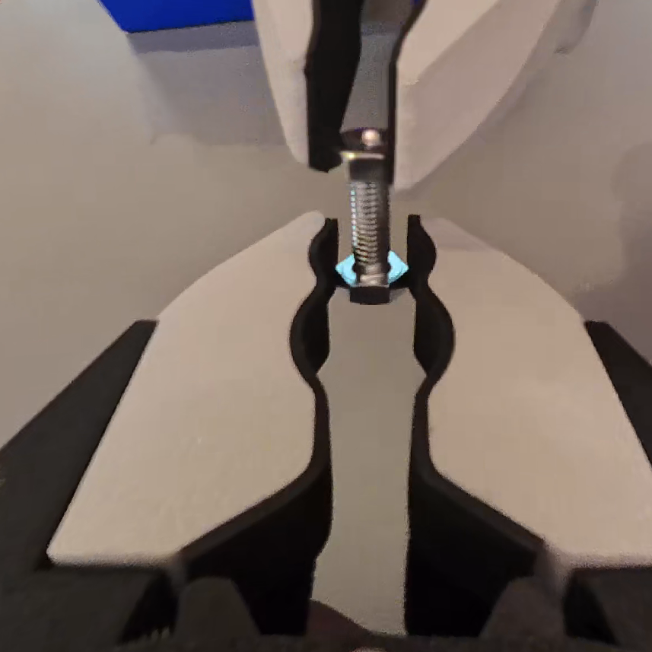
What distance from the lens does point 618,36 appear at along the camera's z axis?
28.4 cm

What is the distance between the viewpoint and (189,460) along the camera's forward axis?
7.6 centimetres

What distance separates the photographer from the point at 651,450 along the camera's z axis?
2.86 inches

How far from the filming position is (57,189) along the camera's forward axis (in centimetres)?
35.0

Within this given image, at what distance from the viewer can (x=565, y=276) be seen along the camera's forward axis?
0.751 ft

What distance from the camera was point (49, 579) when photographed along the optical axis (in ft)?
0.22
